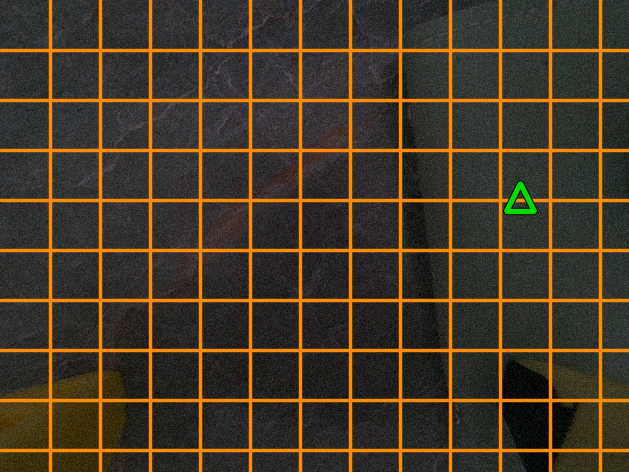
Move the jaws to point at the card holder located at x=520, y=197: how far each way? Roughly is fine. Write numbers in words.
Right: forty-two millimetres, then up: forty-five millimetres.
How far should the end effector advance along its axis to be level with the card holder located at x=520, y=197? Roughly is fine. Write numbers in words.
Seven millimetres.
